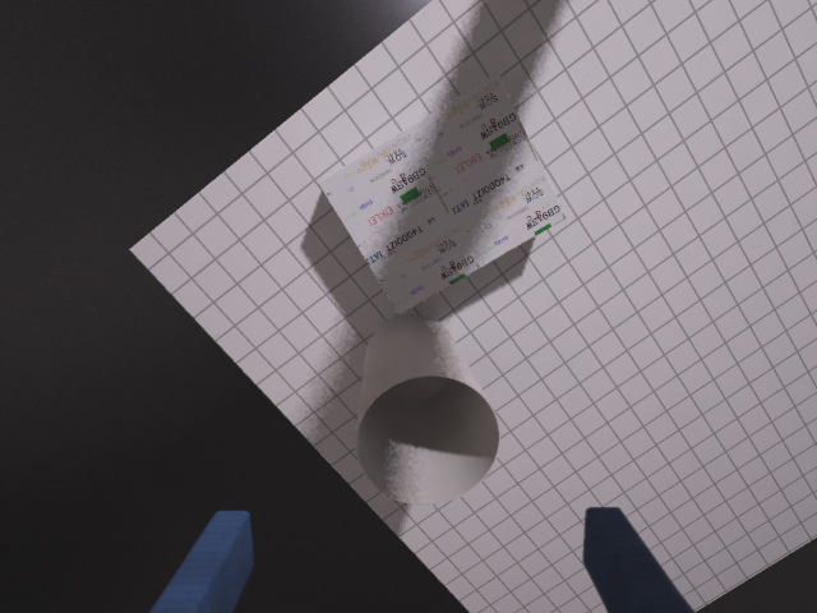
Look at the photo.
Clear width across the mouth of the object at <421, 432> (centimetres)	10.6
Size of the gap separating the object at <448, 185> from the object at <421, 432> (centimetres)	1.7
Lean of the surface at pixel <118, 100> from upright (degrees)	90
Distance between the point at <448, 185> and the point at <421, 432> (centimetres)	23.6
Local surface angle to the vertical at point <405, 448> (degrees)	1
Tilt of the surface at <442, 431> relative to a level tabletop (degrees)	89
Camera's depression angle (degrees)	75
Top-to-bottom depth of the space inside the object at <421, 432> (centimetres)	17.0
